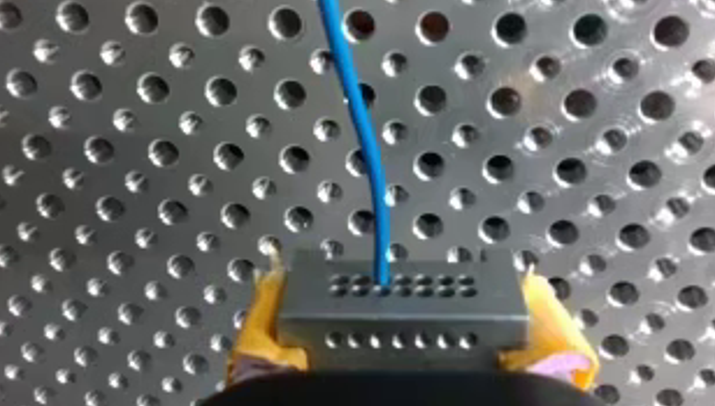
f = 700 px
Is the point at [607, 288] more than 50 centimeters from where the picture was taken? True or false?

false

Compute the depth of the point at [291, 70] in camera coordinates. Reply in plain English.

The camera depth at the point at [291, 70] is 19.6 centimeters.

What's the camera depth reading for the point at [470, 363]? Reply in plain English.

The distance between the camera and the point at [470, 363] comes out to 11.5 centimeters.

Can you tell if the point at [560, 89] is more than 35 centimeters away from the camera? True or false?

false

